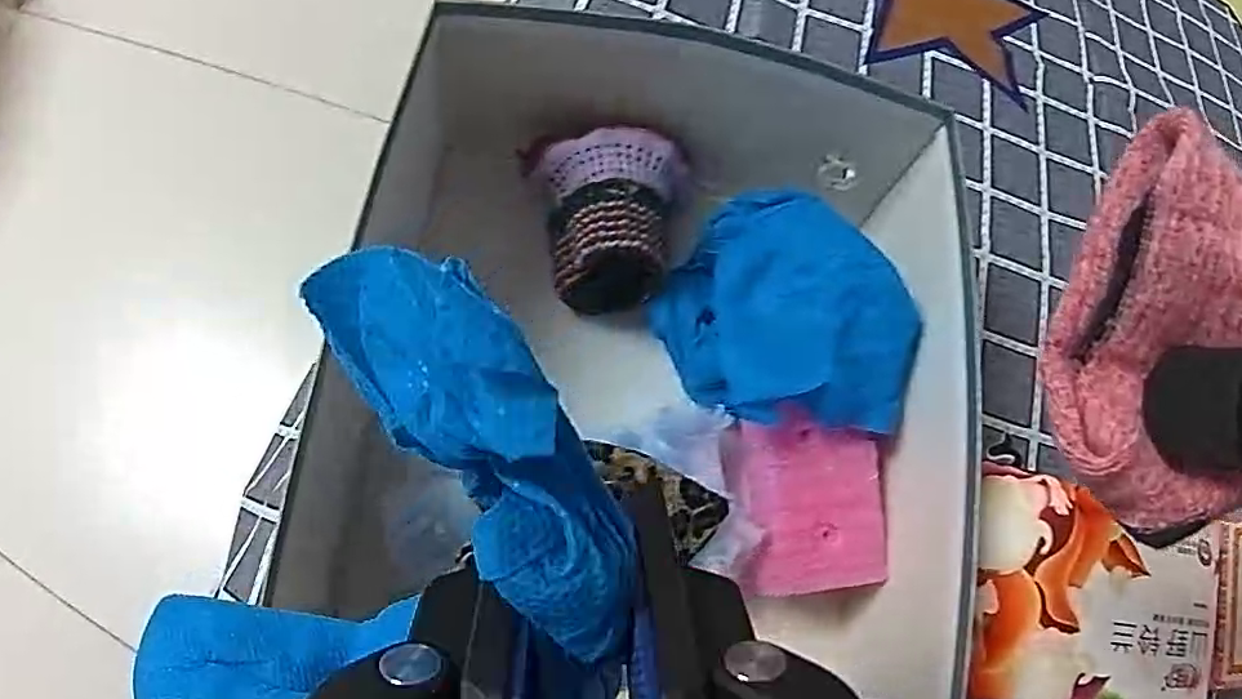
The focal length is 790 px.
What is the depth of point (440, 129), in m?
0.318
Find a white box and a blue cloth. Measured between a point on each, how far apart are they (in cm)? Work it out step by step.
White box: pixel (498, 80), depth ≈ 29.7 cm
Blue cloth: pixel (784, 307), depth ≈ 26.8 cm
Difference across the image ≈ 13.5 cm
Depth difference = 29.7 - 26.8 = 2.9 cm
Total distance = √(difference across the image² + depth difference²) = √(13.5² + 2.9²) = 13.8 cm
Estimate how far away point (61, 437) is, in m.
0.801
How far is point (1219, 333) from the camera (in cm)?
9.2
